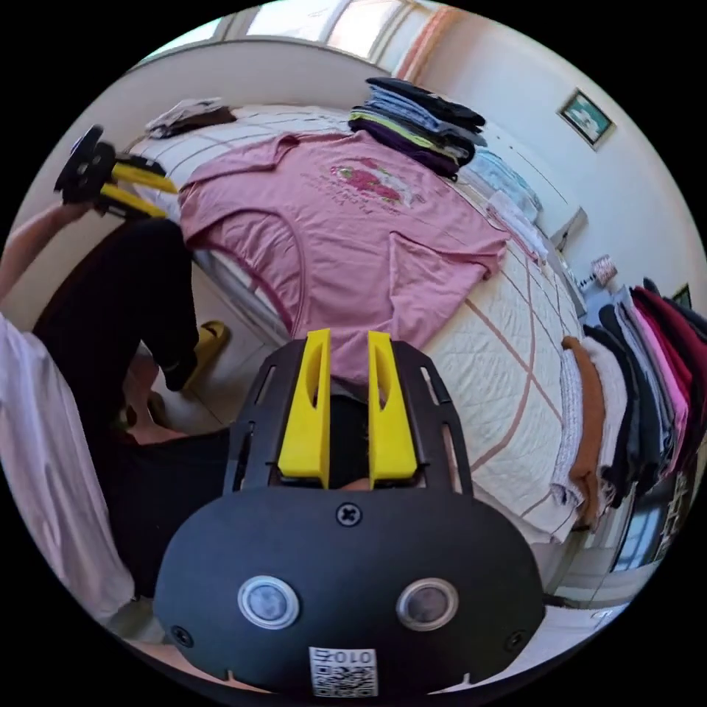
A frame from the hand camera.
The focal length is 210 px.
Comparing the surface at (299, 413) with the surface at (319, 229), the nearer to the camera is the surface at (299, 413).
By my estimate, the surface at (301, 325) is 0.210 m from the camera.
Seen from the camera, the surface at (208, 428) lies at a depth of 0.538 m.
The distance from the camera to the surface at (409, 290) comes out to 0.207 m.
The distance between the lens and the surface at (322, 243) is 0.199 m.
Along the camera's viewing axis, the surface at (426, 278) is 0.218 m out.
The surface at (426, 278) and the surface at (322, 243) are 0.122 m apart.
